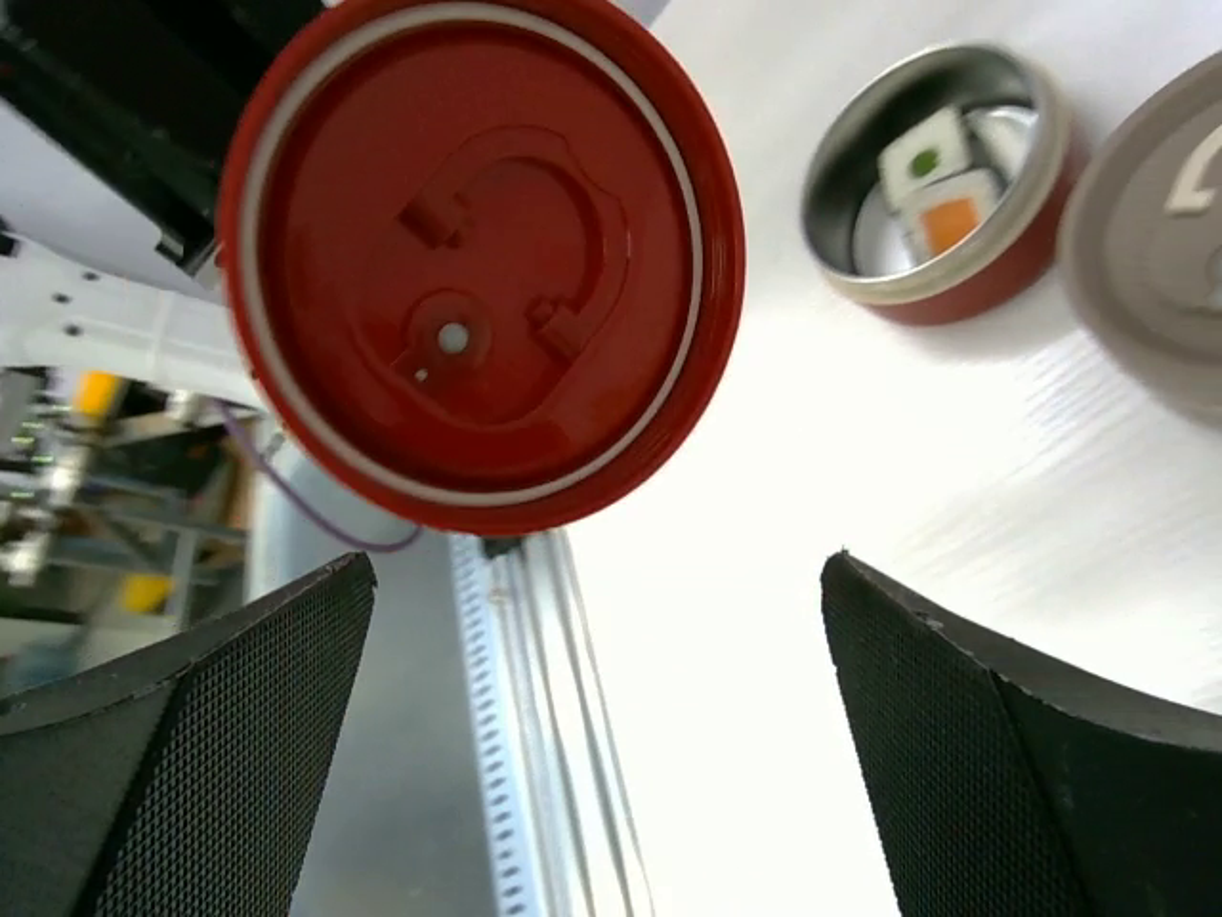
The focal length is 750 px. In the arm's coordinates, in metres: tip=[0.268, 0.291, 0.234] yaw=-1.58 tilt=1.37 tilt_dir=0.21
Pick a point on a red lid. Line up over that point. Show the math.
Red lid: at (482, 218)
Spot straight below the gripper: (1010, 672)
Error right in the picture ≈ -0.004 m
Error up in the picture ≈ 0.071 m
Picture right, in the arm's axes = (cos(yaw), sin(yaw)) = (cos(-1.58), sin(-1.58)) = (-0.009, -1.000)
Picture up, in the arm's axes = (-sin(yaw), cos(yaw)) = (1.000, -0.009)
Move = error right × picture right + error up × picture up = -0.004 × (-0.009, -1.000) + 0.071 × (1.000, -0.009) = (0.071, 0.003) m
Target = tip + move = (0.268, 0.291) + (0.071, 0.003) = (0.339, 0.294) m
Length of the move = √(0.071² + 0.003²) = 0.071 m
Already lined up (within 0.02 m)? 0.071 ≥ 0.02, so no
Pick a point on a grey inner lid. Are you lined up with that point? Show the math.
Grey inner lid: at (1142, 218)
Spot straight below the gripper: (1010, 672)
Error right in the picture ≈ 0.090 m
Error up in the picture ≈ 0.129 m
Picture right, in the arm's axes = (cos(yaw), sin(yaw)) = (cos(-1.58), sin(-1.58)) = (-0.009, -1.000)
Picture up, in the arm's axes = (-sin(yaw), cos(yaw)) = (1.000, -0.009)
Move = error right × picture right + error up × picture up = 0.090 × (-0.009, -1.000) + 0.129 × (1.000, -0.009) = (0.128, -0.091) m
Target = tip + move = (0.268, 0.291) + (0.128, -0.091) = (0.396, 0.200) m
Length of the move = √(0.128² + (-0.091)²) = 0.157 m
Lined up (within 0.02 m)? 0.157 ≥ 0.02, so no
